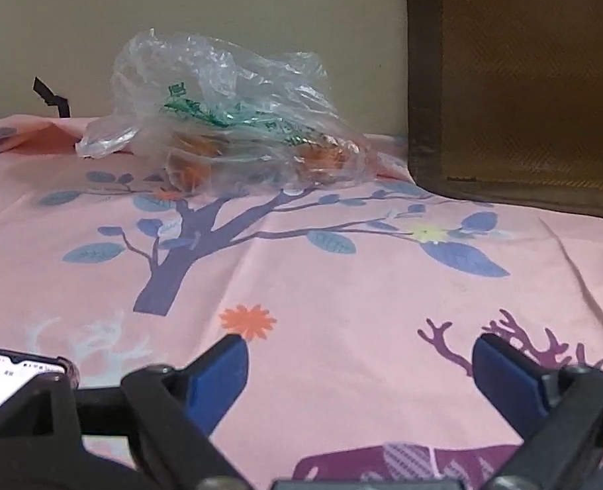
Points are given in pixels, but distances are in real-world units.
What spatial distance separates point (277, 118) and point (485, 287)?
0.250 m

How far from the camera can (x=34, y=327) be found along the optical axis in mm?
268

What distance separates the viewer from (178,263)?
0.338 meters

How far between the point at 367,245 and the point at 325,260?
39 millimetres

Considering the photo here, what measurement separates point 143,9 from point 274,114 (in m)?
0.239

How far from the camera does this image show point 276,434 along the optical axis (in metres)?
0.213

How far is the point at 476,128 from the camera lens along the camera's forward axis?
1.629ft

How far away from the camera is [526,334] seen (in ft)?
0.883

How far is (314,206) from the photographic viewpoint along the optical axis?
1.394 feet

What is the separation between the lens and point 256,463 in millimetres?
199

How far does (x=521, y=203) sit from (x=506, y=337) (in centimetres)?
22.4

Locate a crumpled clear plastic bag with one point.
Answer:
(222, 118)

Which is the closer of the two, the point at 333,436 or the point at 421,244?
the point at 333,436

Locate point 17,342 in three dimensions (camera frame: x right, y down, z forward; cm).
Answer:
(-17.1, 5.8, 25.5)

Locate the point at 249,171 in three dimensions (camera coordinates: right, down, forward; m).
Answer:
(-0.048, -0.067, 0.449)

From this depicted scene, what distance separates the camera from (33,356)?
23.1 cm

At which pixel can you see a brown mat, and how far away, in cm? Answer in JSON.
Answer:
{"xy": [566, 45], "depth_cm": 43.0}

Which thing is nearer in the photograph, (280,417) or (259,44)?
(280,417)

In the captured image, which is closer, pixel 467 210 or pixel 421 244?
pixel 421 244
